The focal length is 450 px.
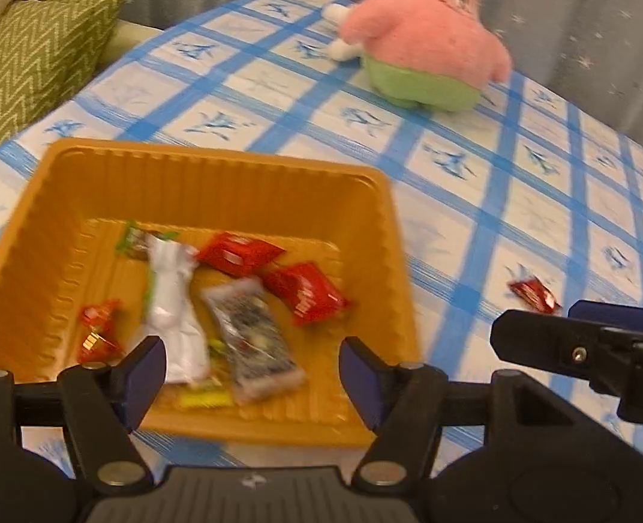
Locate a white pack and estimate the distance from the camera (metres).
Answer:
(175, 313), 0.280 metres

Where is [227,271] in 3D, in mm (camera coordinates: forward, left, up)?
(329, 70, -7)

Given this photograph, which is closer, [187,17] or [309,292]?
[309,292]

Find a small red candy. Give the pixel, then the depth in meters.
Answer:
(100,325), 0.274 meters

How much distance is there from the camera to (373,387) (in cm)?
11.1

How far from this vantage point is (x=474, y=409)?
0.091m

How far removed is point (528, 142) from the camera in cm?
56.5

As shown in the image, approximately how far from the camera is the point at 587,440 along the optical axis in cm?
6.7

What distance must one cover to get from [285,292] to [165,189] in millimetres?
126

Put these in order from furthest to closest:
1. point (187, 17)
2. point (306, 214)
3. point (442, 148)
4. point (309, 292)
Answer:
1. point (187, 17)
2. point (442, 148)
3. point (306, 214)
4. point (309, 292)

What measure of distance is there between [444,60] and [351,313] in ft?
1.016

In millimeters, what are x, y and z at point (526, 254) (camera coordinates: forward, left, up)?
(430, -214, 4)

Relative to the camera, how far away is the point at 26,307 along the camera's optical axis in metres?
0.254

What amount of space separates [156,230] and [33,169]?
15.3 centimetres

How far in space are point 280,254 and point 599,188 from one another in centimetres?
48.5

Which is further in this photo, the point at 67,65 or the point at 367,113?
the point at 67,65

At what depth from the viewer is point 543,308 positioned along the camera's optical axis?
1.225 ft

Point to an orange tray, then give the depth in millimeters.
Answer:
(205, 175), 332 millimeters

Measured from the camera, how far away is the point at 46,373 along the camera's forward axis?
259 millimetres

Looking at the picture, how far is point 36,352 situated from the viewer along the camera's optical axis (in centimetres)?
26.0
